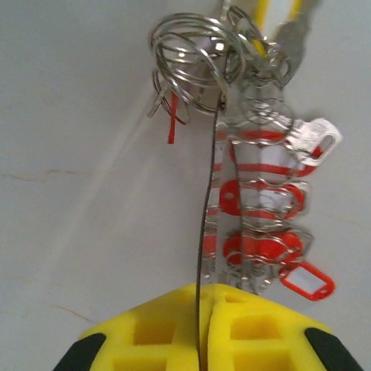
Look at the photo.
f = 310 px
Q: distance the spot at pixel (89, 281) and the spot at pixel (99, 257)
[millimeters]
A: 23
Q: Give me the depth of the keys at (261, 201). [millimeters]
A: 167
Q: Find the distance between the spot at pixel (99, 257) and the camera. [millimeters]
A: 190
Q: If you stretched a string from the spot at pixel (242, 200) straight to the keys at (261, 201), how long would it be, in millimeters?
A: 11
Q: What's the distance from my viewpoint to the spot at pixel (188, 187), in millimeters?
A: 166
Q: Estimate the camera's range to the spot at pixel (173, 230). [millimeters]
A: 181
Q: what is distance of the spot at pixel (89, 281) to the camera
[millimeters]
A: 201
